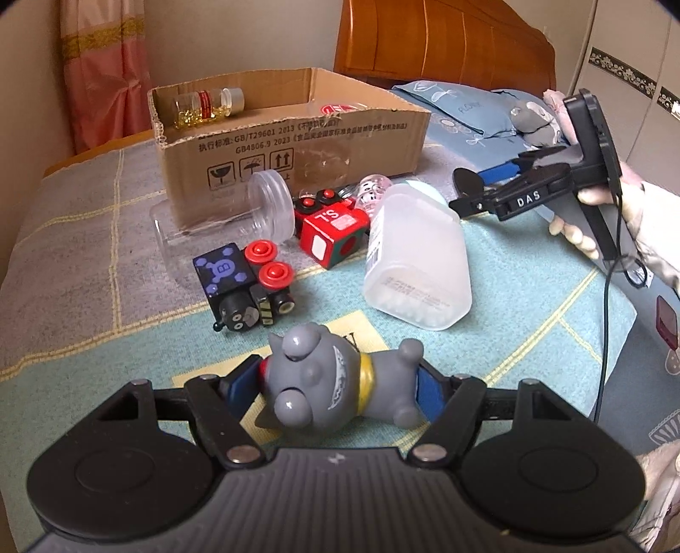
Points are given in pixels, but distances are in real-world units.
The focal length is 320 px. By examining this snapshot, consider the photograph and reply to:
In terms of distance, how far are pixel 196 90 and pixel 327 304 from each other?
349 millimetres

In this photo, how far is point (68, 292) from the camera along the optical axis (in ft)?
0.549

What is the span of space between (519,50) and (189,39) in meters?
1.673

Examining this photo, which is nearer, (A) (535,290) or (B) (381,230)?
(B) (381,230)

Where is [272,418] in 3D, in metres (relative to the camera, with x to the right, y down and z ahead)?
(-0.028, 0.058, 0.128)

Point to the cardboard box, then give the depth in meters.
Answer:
[298,145], 0.221 meters

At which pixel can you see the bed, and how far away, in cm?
[85, 264], 18.6 cm

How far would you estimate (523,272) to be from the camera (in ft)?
0.802

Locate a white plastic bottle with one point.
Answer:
[419, 272]

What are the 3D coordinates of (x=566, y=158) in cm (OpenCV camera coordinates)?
(20.9, -11.6, 21.5)

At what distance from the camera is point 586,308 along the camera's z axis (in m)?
0.224

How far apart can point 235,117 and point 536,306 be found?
40.9 cm

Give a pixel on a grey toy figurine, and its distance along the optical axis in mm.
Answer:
(336, 379), 116 mm

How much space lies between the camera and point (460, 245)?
0.193 metres

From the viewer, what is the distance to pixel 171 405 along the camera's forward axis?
8.5cm

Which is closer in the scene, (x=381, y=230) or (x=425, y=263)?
(x=425, y=263)

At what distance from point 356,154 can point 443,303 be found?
16.0cm

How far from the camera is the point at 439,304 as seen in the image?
17.1cm

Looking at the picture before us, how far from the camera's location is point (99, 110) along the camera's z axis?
520 millimetres

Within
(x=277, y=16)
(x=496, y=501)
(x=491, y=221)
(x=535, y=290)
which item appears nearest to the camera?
(x=496, y=501)

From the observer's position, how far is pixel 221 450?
6.0 cm
